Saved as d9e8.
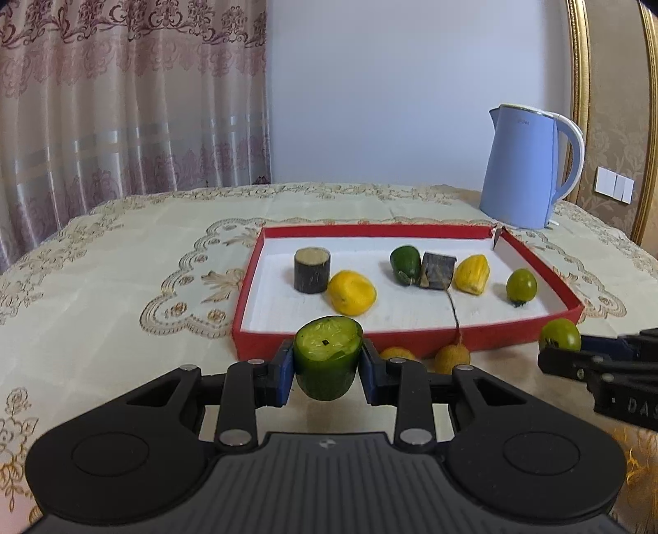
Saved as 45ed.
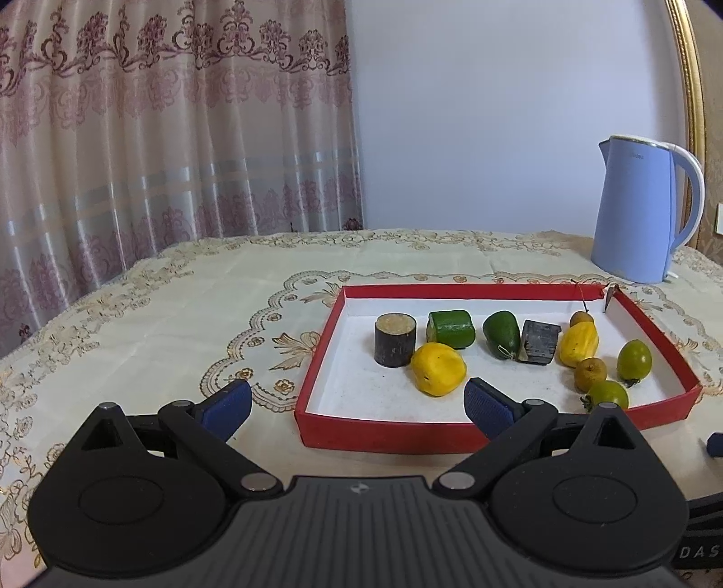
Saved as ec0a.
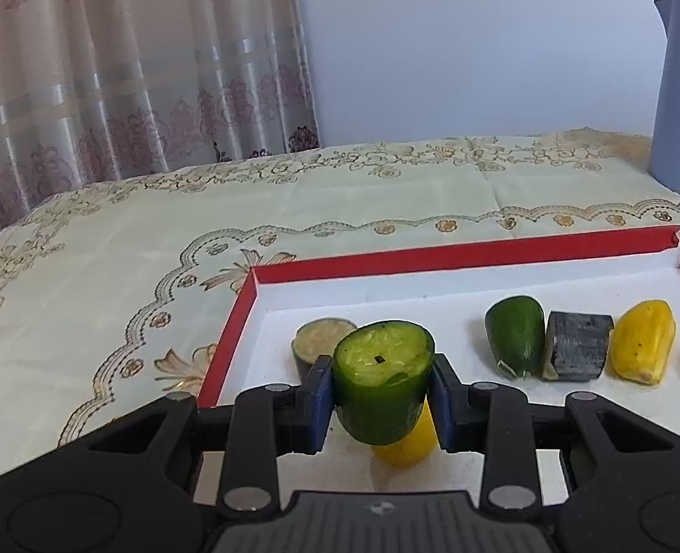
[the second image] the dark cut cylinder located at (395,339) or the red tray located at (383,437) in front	the red tray
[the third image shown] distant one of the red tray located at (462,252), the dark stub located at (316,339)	the red tray
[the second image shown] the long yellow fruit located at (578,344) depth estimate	25.3 centimeters
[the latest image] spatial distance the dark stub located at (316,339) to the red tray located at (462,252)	11.9 centimeters
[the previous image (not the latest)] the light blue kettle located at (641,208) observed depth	37.8 centimeters
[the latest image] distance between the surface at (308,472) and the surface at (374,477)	3.1 centimeters
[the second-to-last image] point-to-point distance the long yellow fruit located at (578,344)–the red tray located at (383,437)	19.4 centimeters
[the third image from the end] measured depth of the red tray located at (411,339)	20.5 centimeters
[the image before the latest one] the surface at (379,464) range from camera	19.5 centimeters
